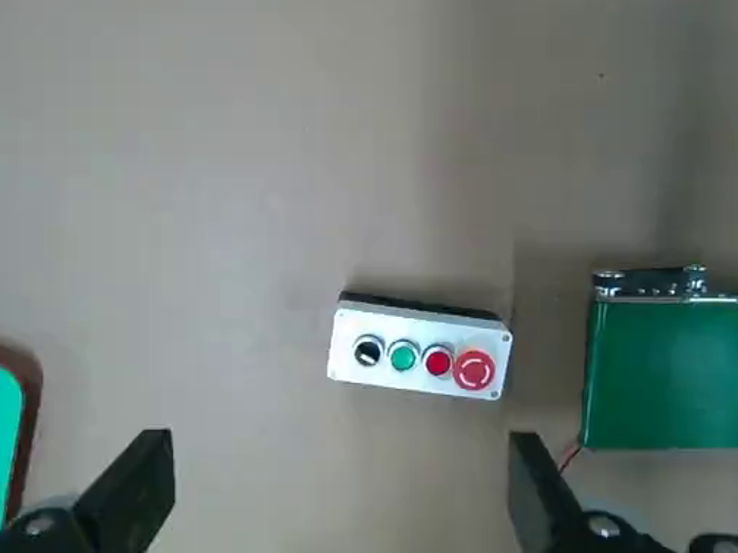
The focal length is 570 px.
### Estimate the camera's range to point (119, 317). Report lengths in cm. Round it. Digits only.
60

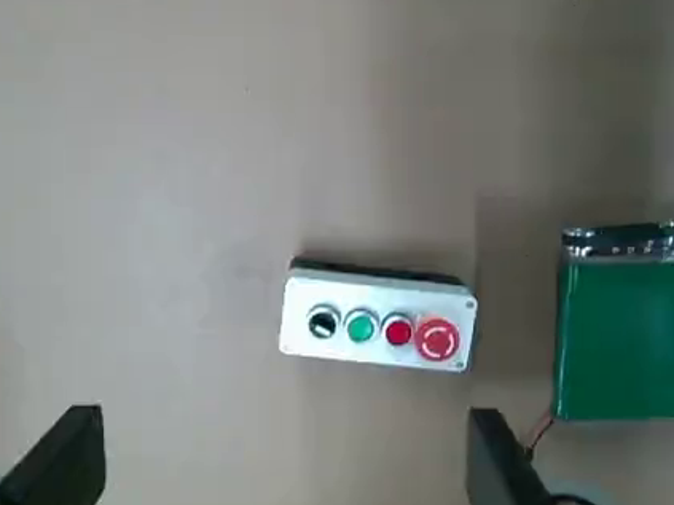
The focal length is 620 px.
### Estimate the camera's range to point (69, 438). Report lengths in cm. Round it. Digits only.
13

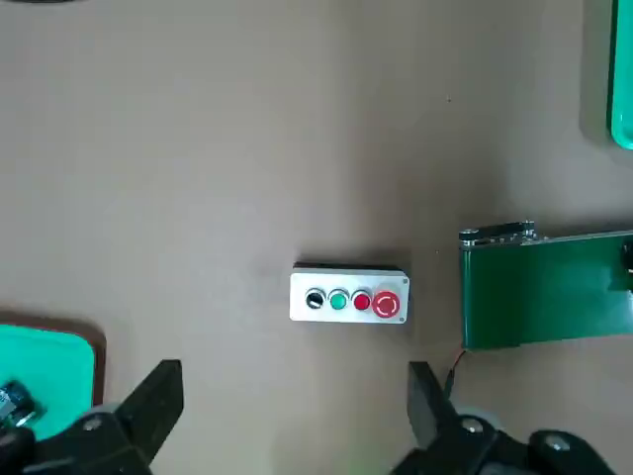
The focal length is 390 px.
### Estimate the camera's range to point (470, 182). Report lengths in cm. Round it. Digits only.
59

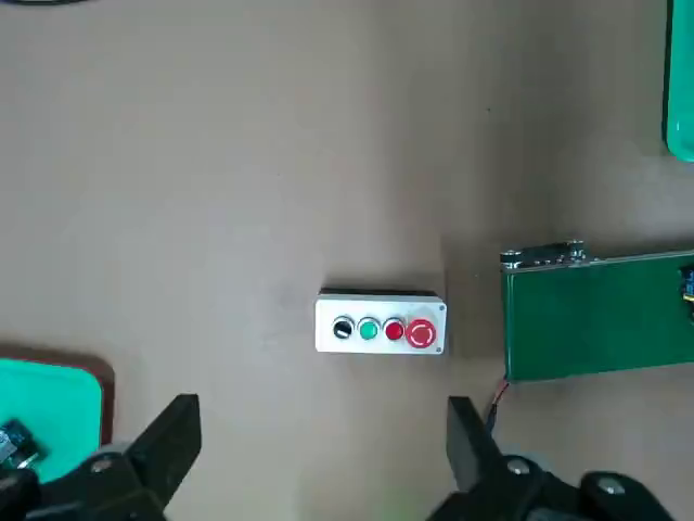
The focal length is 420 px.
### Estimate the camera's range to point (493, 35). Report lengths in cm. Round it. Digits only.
55

